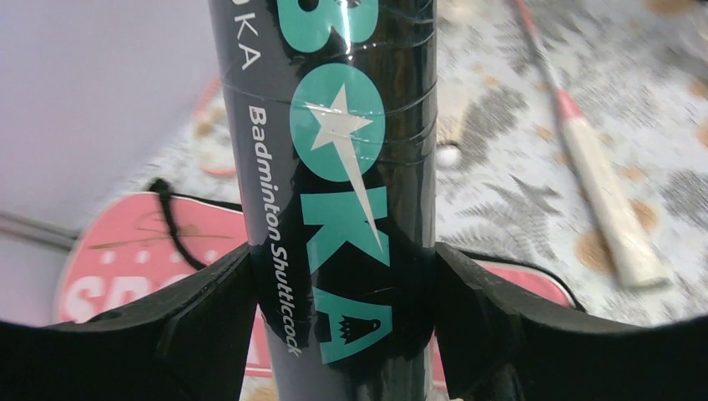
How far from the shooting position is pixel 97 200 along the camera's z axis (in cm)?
65.1

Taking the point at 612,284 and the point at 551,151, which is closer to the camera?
the point at 612,284

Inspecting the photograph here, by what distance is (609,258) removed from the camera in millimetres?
305

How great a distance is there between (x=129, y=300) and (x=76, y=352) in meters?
0.539

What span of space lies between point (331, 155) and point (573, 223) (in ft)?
1.031

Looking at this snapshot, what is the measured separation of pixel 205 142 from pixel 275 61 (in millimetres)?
560

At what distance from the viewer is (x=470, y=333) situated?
0.093m

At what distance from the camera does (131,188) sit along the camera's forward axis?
0.630 metres

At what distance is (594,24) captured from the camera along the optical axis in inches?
15.75

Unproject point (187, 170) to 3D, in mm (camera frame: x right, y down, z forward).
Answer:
(-274, -56, 582)

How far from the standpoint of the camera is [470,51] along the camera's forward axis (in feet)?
1.488

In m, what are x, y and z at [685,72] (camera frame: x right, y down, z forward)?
(0.316, -0.127, 0.341)

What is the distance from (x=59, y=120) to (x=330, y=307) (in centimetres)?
64.1

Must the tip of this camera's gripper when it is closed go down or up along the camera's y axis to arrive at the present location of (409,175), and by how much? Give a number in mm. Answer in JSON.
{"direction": "up", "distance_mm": 27}

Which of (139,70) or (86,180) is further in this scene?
(86,180)

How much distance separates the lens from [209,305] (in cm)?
8.5

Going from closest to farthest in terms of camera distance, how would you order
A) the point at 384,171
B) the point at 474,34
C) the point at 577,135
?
1. the point at 384,171
2. the point at 577,135
3. the point at 474,34

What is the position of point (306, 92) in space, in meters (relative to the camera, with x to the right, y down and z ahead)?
(-0.012, -0.027, 0.087)

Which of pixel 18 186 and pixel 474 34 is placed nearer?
pixel 474 34

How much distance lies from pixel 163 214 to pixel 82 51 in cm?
25.7

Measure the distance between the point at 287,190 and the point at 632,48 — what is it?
44.2 centimetres

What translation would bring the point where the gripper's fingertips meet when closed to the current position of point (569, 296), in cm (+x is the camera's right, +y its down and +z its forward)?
(17.4, 5.6, 13.7)

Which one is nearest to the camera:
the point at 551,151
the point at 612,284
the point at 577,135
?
the point at 612,284

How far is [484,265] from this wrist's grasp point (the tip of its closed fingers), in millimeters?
213

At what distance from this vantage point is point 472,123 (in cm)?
41.1

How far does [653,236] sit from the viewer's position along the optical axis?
11.78 inches

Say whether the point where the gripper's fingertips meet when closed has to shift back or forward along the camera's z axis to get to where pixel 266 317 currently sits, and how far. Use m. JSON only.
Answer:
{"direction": "back", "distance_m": 0.030}
